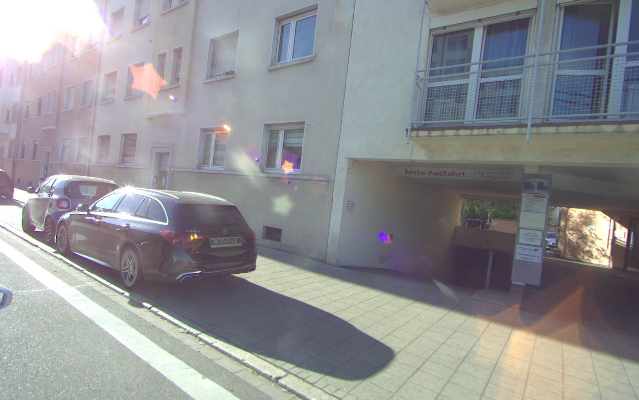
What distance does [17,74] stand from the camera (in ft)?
93.8

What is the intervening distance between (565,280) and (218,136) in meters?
11.2

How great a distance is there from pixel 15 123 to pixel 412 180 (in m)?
33.9

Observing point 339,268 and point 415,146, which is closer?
point 415,146

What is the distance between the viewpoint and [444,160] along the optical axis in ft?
22.3

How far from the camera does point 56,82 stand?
21.6 metres

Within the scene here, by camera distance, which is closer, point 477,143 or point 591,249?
point 477,143

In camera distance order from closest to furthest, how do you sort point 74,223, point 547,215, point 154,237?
point 154,237, point 74,223, point 547,215

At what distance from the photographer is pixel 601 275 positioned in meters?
10.8

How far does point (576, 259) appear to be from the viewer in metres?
15.6

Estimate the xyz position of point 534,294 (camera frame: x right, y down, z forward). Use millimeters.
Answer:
(4450, 1718, 6846)

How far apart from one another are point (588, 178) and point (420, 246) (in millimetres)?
5698

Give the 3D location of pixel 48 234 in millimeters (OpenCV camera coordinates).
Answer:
(-6214, 561, 7484)

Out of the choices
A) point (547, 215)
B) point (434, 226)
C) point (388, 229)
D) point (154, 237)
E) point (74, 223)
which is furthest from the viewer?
point (434, 226)

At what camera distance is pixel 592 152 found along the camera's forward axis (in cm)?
546

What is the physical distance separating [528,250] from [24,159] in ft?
109

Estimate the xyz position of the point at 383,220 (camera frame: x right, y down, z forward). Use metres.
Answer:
(1.90, 0.33, 9.96)

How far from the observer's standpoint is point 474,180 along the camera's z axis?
9.27 metres

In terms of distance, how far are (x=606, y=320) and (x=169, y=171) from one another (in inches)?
525

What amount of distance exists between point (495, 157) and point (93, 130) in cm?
1959

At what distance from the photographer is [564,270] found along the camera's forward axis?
1074 centimetres

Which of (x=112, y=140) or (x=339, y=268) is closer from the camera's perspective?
(x=339, y=268)

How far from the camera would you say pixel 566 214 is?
53.9ft
